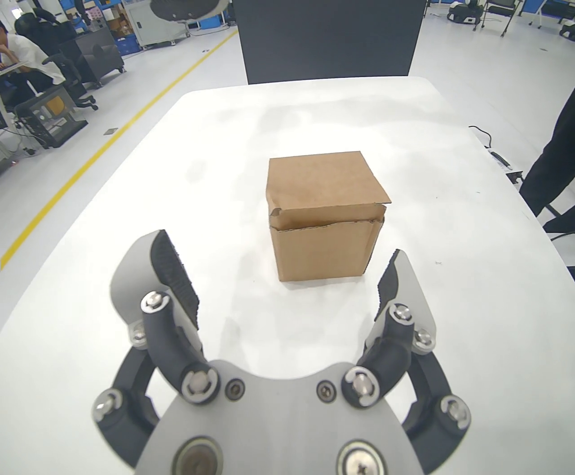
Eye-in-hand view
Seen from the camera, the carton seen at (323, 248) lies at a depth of 6.7 inches.
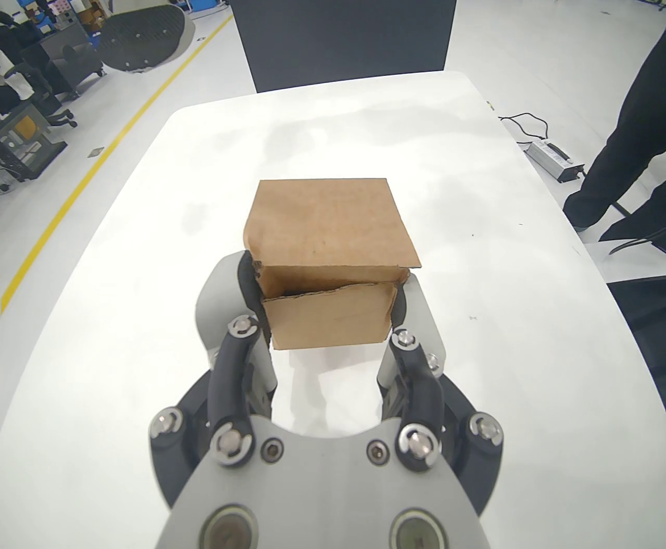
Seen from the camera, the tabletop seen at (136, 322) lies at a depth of 10.2 inches.
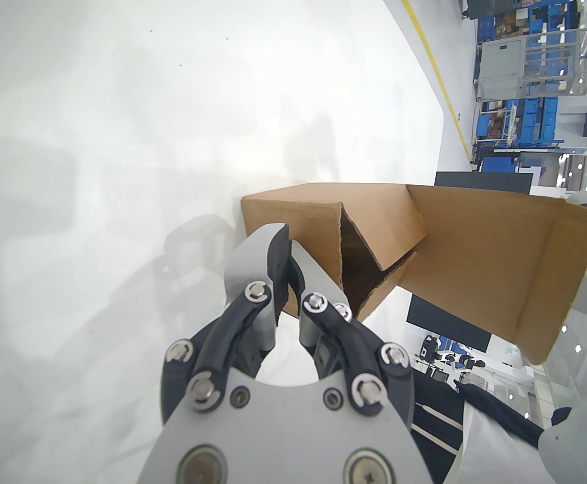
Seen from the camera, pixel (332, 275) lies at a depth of 4.7 inches.
